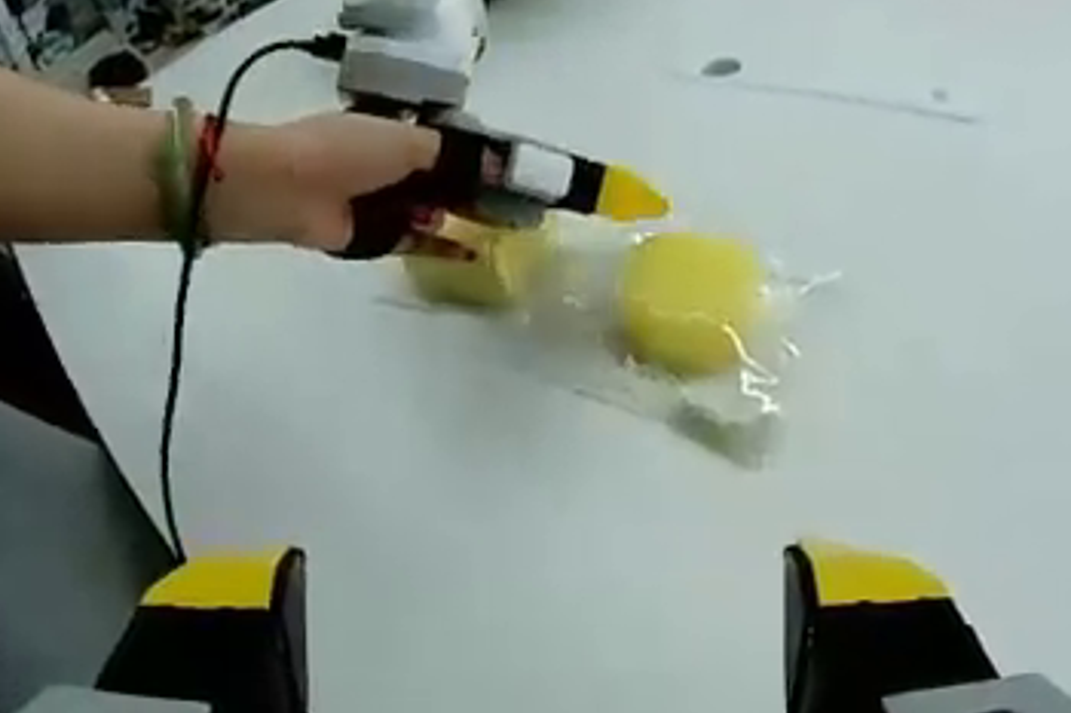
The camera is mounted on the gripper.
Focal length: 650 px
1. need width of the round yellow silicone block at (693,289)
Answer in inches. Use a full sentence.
From the image, the width of the round yellow silicone block at (693,289) is estimated at 2.8 inches.
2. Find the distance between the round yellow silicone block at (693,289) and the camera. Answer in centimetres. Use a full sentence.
The range from the camera to the round yellow silicone block at (693,289) is 32.3 centimetres.
